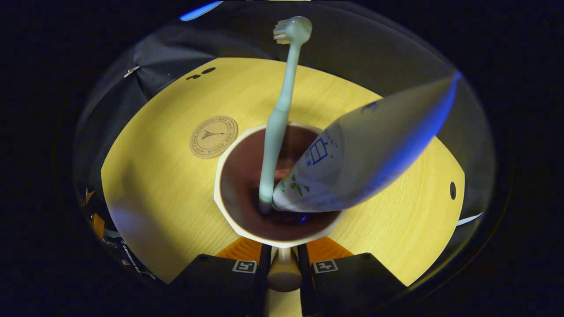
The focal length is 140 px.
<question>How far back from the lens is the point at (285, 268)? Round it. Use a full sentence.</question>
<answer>The distance from the camera to the point at (285, 268) is 6 cm.</answer>
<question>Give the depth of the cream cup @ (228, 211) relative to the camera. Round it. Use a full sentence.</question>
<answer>The cream cup @ (228, 211) has a depth from the camera of 7 cm.</answer>
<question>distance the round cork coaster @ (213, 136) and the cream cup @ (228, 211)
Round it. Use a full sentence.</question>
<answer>From the round cork coaster @ (213, 136) to the cream cup @ (228, 211) it is 20 cm.</answer>
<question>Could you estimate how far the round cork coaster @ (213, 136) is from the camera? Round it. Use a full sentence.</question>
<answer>The round cork coaster @ (213, 136) sits 22 cm from the camera.</answer>
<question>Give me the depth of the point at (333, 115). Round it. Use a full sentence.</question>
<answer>The picture puts the point at (333, 115) at a depth of 23 cm.</answer>
